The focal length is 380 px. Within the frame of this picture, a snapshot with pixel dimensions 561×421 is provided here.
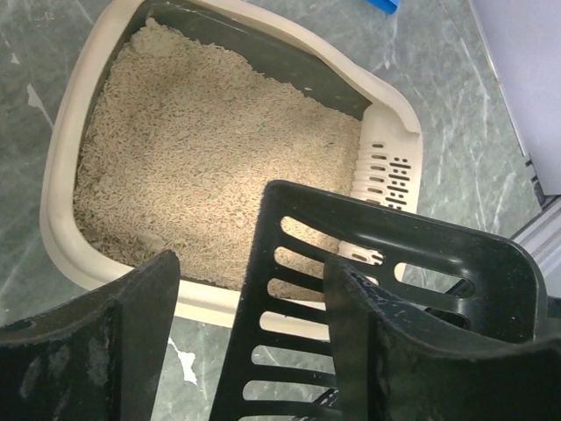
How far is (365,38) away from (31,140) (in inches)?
16.09

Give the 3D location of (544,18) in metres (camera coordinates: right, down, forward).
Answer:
(0.385, -0.279, 0.563)

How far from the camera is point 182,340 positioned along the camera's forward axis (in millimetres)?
380

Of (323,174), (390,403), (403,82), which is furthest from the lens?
(403,82)

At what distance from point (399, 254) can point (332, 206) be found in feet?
0.13

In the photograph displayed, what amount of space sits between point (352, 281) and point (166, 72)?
33.3 cm

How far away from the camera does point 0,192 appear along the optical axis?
319 mm

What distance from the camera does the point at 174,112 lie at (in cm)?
37.1

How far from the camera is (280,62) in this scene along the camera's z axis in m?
0.39

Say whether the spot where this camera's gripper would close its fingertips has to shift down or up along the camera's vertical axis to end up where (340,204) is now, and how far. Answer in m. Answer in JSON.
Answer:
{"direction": "up", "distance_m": 0.020}

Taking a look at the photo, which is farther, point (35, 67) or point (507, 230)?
point (507, 230)

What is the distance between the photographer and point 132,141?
353 mm

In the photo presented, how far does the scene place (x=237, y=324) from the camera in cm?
12.3

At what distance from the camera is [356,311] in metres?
0.10

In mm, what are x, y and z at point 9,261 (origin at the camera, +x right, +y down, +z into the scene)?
(-238, 45, 319)

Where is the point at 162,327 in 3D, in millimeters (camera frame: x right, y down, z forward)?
(-40, 40, 127)

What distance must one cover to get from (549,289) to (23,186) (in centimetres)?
75.8

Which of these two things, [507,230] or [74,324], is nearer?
[74,324]

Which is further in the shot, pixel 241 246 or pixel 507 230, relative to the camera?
pixel 507 230

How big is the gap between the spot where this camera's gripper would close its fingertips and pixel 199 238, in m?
0.24

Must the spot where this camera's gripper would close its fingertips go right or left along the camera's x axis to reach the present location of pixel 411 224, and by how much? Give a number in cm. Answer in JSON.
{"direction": "right", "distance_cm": 6.3}

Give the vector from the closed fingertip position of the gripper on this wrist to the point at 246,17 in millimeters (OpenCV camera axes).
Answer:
(-16, -179, 166)

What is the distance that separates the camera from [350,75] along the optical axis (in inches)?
14.32

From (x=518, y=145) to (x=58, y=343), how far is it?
2.343 feet

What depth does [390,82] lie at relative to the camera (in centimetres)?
51.2

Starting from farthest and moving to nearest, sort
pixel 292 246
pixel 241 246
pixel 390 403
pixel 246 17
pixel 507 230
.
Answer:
pixel 507 230 > pixel 241 246 > pixel 246 17 > pixel 292 246 > pixel 390 403

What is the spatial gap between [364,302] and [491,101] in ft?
2.03
